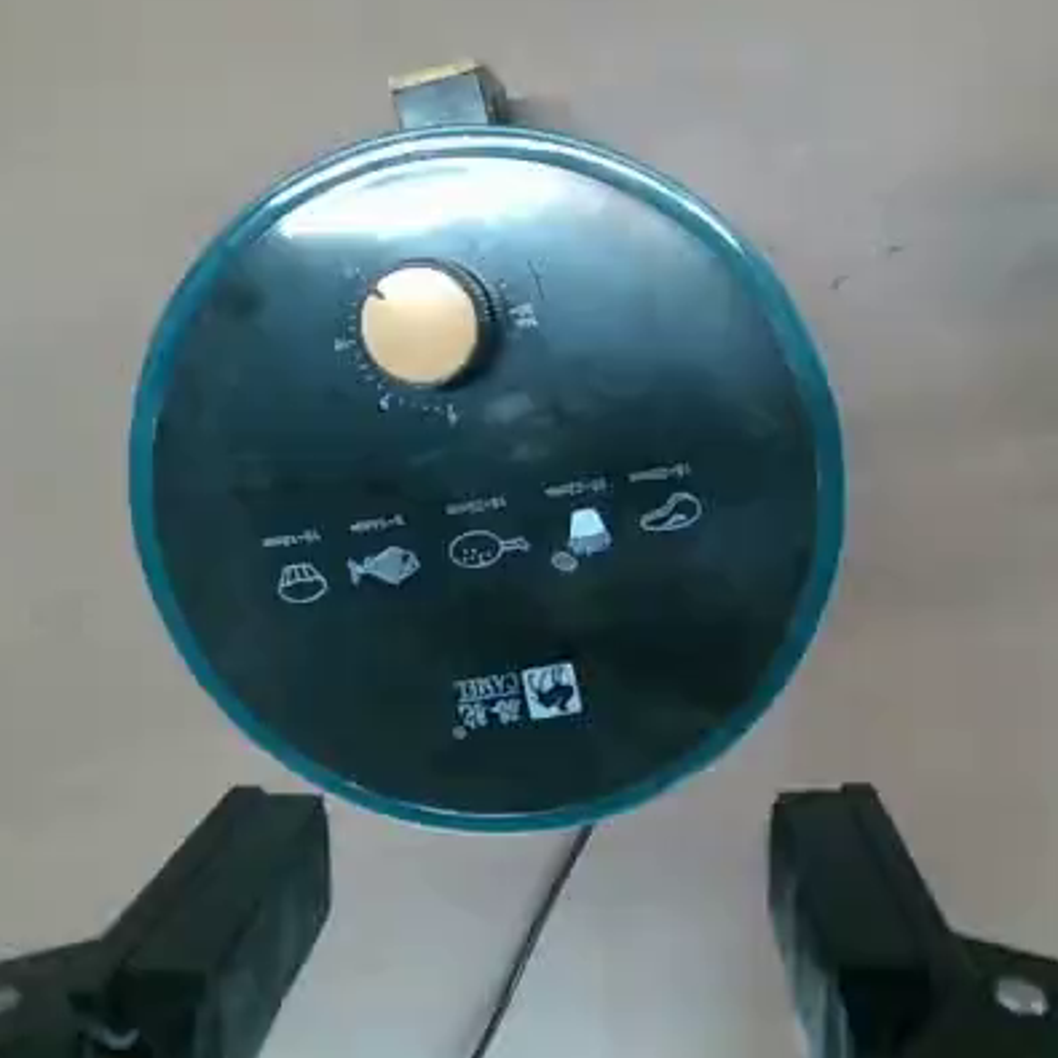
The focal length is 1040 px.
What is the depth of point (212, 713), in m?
0.600
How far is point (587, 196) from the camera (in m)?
0.283
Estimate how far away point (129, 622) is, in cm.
59.1
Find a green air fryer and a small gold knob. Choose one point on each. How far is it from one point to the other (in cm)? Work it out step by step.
Green air fryer: at (486, 472), depth ~ 29.7 cm
Small gold knob: at (421, 325), depth ~ 27.1 cm
Difference in the image plane ~ 4.1 cm
Depth difference = 29.7 - 27.1 = 2.6 cm
Straight-line distance = sqrt(difference in the image plane**2 + depth difference**2) = sqrt(4.1**2 + 2.6**2) = 4.9 cm
